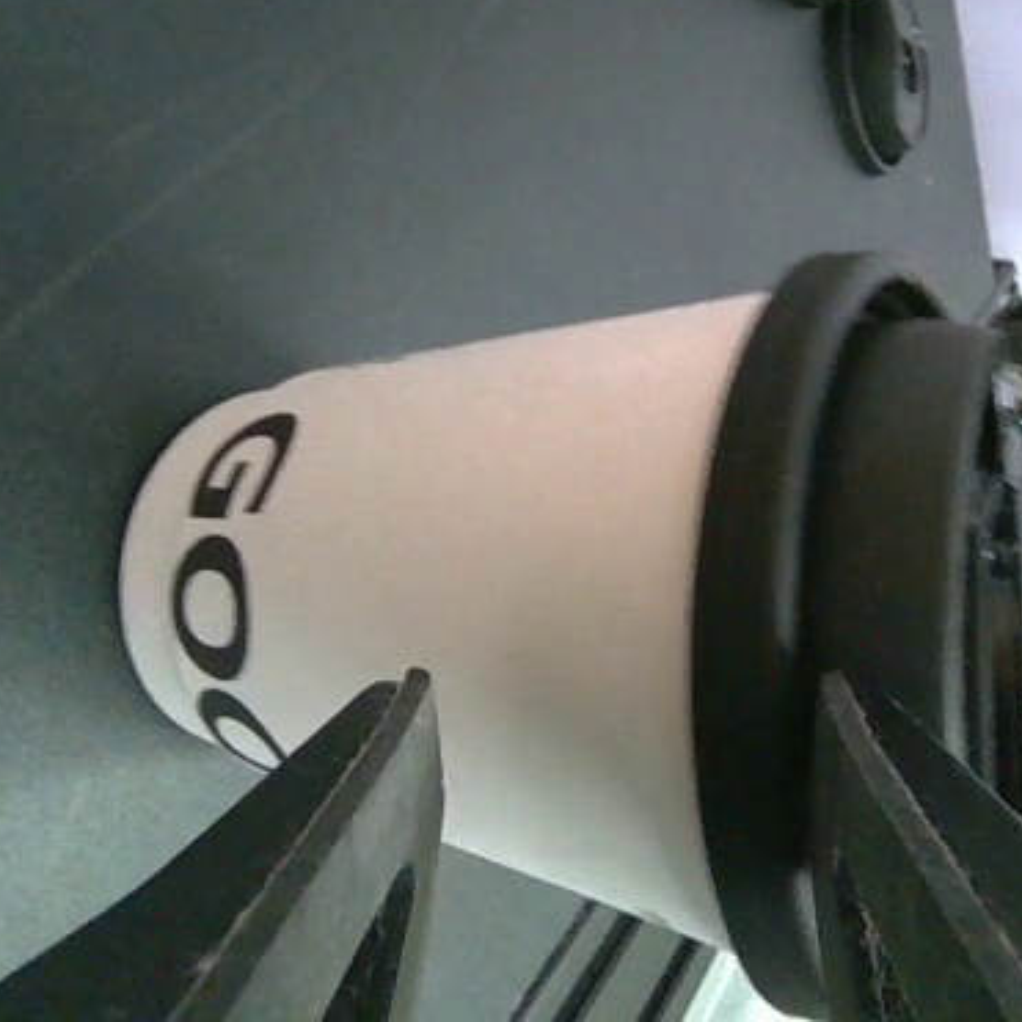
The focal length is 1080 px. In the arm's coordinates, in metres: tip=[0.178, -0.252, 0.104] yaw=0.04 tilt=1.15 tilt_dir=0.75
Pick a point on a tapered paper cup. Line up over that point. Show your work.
Tapered paper cup: at (483, 582)
Spot straight below the gripper: (11, 676)
Error right in the image ~ 0.008 m
Error up in the image ~ 0.014 m
Image right, in the arm's axes = (cos(yaw), sin(yaw)) = (cos(0.04), sin(0.04)) = (0.999, 0.040)
Image up, in the arm's axes = (-sin(yaw), cos(yaw)) = (-0.040, 0.999)
Move = error right * image right + error up * image up = 0.008 * (0.999, 0.040) + 0.014 * (-0.040, 0.999) = (0.007, 0.014) m
Target = tip + move = (0.178, -0.252) + (0.007, 0.014) = (0.185, -0.238) m
Distance to move = sqrt(0.007**2 + 0.014**2) = 0.016 m
Lined up before moving (within 0.02 m)? 0.016 < 0.02, so yes
